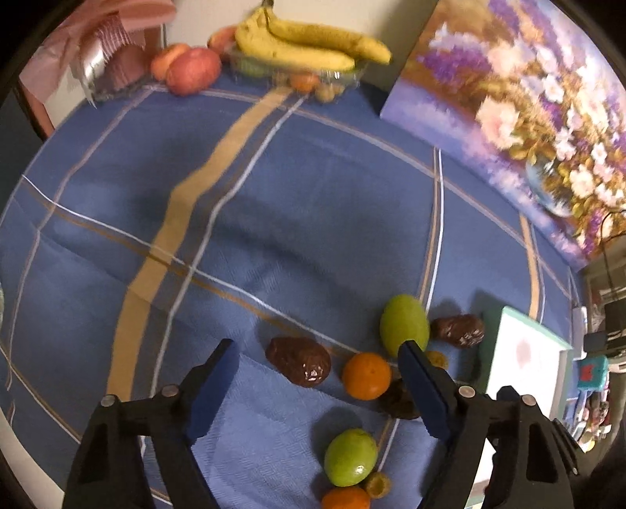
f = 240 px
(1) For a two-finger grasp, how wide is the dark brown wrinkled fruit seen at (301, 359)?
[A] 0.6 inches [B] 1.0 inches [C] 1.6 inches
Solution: C
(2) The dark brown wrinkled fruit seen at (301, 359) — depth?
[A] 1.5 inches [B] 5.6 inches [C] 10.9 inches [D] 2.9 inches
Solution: B
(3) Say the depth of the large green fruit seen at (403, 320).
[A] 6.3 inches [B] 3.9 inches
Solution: A
